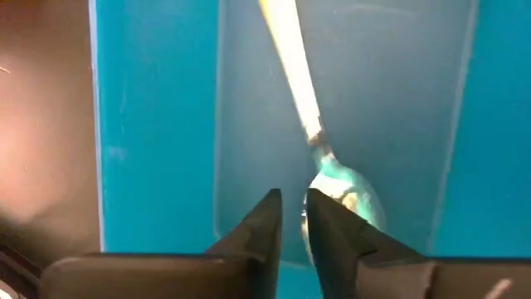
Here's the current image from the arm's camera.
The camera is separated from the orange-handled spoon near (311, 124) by 135 millimeters.
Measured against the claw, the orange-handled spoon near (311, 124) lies right.
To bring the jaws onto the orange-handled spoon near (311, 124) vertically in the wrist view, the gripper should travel 22 millimeters up.
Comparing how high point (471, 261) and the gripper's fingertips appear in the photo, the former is lower.
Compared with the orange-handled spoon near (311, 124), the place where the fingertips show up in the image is lower.
